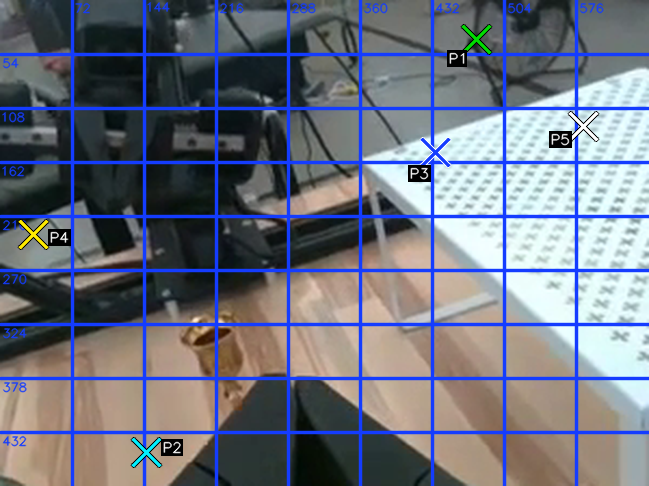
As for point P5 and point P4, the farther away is point P4.
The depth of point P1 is three hundred eighty-five centimetres.
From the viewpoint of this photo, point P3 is fifty-three centimetres away.
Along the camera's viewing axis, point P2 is fifty-two centimetres out.
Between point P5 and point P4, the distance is eighty-six centimetres.
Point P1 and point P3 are three hundred fifty-three centimetres apart.
